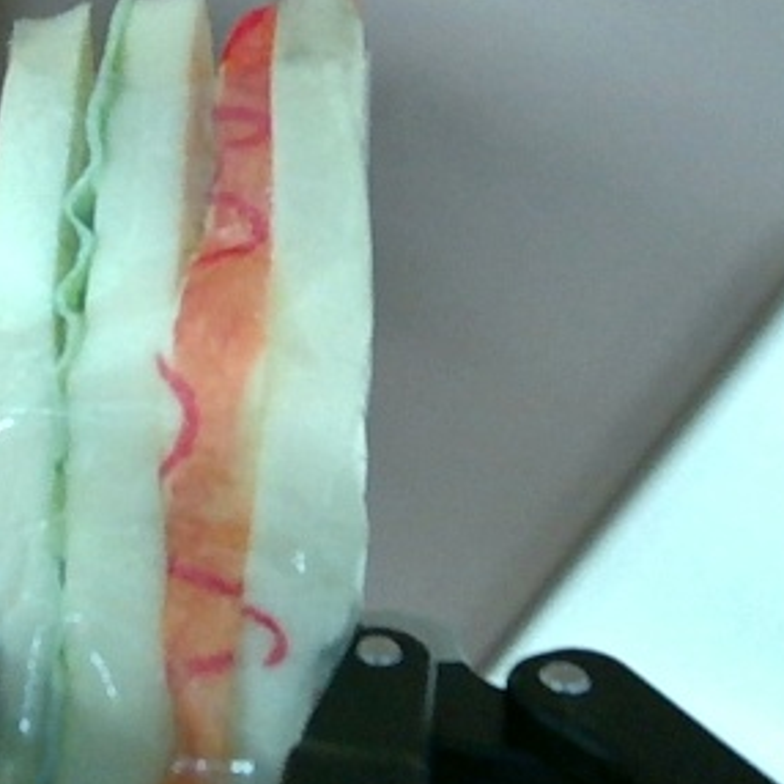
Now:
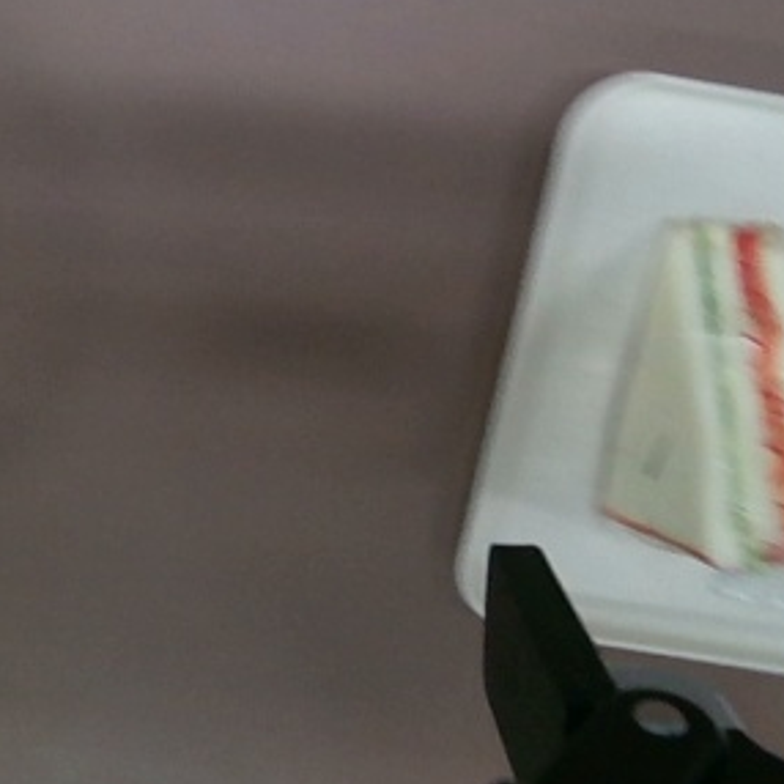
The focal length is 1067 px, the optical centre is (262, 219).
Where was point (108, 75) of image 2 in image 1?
out of view
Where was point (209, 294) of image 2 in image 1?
hidden
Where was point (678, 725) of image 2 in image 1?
on the gripper
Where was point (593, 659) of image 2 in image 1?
on the gripper
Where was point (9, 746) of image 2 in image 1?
out of view
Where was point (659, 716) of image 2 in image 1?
on the gripper
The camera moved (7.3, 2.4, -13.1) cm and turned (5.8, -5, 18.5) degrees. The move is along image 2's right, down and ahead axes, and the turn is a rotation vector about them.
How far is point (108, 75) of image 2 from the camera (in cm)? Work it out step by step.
Same point in image 1: out of view, so can't triangulate
Depth ≈ 45.1 cm
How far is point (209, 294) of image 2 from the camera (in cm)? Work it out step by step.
Same point in image 1: hidden, so can't triangulate
Depth ≈ 47.4 cm
